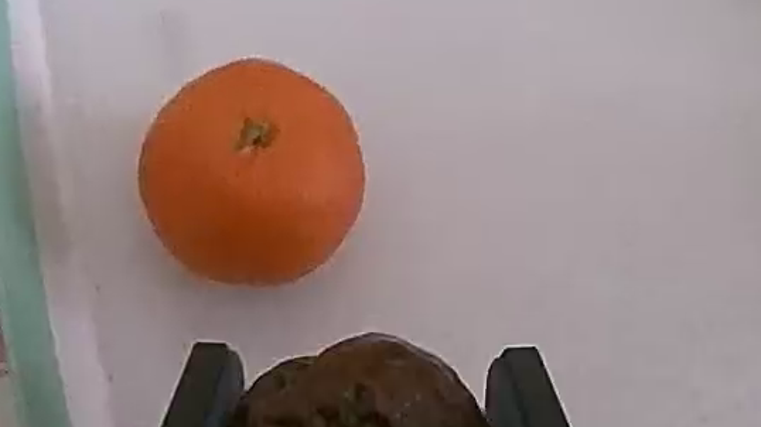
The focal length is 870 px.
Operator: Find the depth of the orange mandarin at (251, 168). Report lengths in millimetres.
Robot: About 136 millimetres.
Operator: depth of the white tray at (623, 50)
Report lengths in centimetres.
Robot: The depth is 18.7 centimetres.
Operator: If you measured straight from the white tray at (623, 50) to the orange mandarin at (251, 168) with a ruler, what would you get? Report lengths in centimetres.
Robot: Best guess: 9.5 centimetres.
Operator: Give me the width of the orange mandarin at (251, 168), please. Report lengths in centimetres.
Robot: Approximately 3.7 centimetres.
